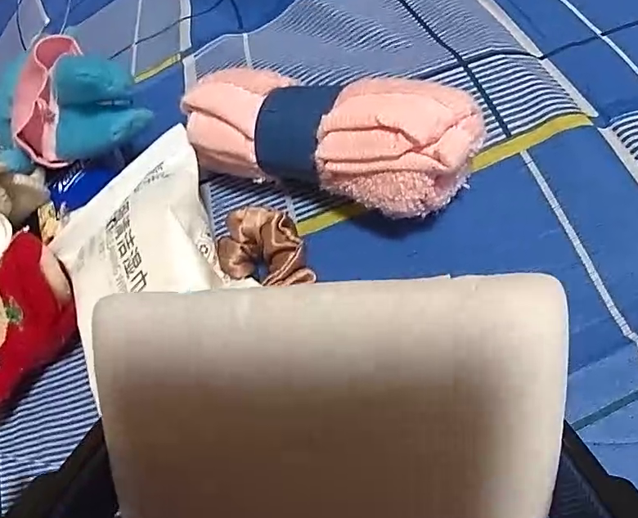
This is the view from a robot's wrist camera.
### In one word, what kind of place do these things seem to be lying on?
Bed

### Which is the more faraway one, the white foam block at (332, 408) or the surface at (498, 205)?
The surface at (498, 205).

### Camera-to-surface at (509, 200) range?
About 175 mm.

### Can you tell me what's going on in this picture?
A pale, blocky gripper part fills the foreground above a blue patterned cloth holding a rolled pink towel, a shiny brown scrunchie, a white packet and some plush-looking items.

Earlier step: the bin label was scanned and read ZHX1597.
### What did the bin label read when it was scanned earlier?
It read ZHX1597.

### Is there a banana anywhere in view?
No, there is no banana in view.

